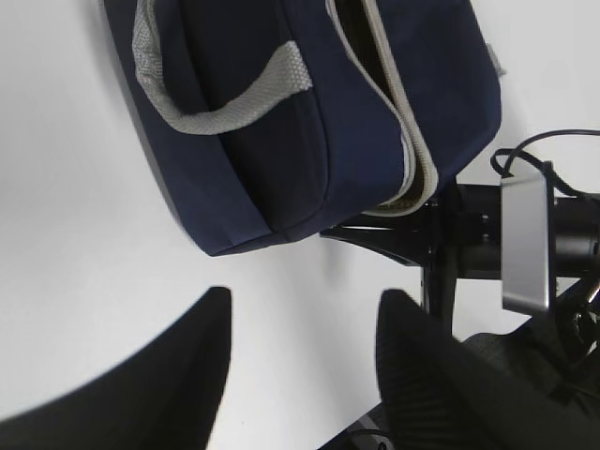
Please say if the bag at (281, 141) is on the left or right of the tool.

left

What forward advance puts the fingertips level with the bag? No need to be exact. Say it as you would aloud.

one hundred twelve millimetres

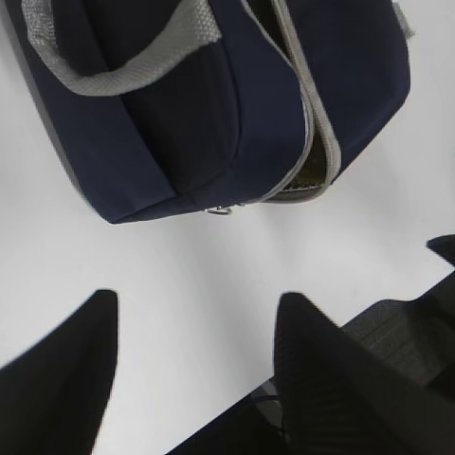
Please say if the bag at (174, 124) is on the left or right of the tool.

left

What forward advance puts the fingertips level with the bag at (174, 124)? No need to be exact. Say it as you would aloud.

one hundred twenty-three millimetres

